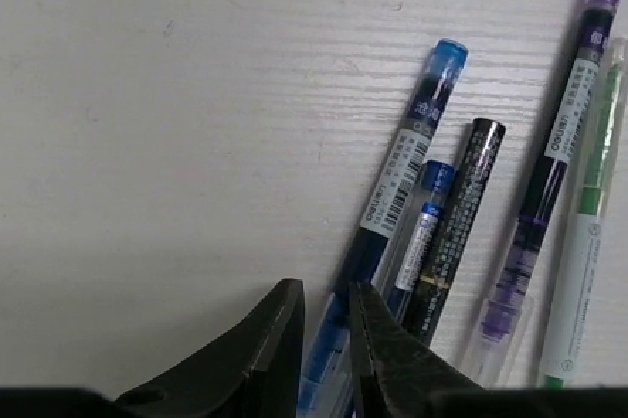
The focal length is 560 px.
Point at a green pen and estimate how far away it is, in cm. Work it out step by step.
Location: (589, 217)
Endpoints: (568, 209), (604, 215)
Span in the image = sqrt((604 - 568)^2 + (215 - 209)^2) = 36 px
True span: about 1.1 cm
Depth = focal length * true span / span in the image = 560 * 1.1 / 36 = 17.1 cm
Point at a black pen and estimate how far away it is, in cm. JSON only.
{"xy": [467, 203], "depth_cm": 15.5}
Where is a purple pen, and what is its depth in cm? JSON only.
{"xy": [567, 125], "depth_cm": 15.8}
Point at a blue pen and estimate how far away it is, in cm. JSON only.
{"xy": [400, 162], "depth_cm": 15.5}
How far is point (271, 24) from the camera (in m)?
0.155
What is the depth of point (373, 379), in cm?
8.2
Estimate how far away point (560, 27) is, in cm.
16.3
